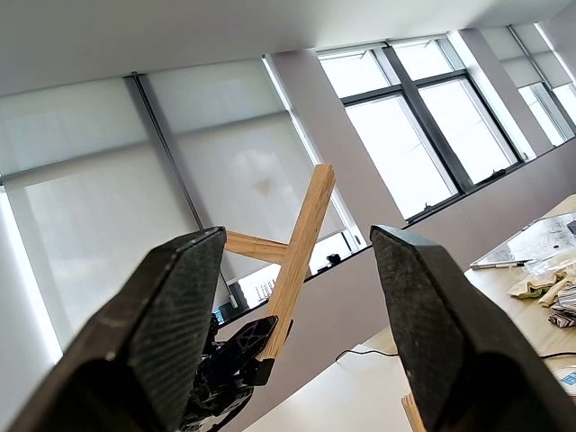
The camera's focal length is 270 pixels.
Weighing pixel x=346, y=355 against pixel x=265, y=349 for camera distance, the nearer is pixel x=265, y=349.
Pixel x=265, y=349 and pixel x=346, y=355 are eighty-four centimetres apart.
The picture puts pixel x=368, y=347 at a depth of ninety-seven centimetres.
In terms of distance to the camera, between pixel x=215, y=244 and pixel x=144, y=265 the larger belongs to pixel x=215, y=244.
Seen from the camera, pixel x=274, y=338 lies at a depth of twenty-seven centimetres.
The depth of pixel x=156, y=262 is seven centimetres.
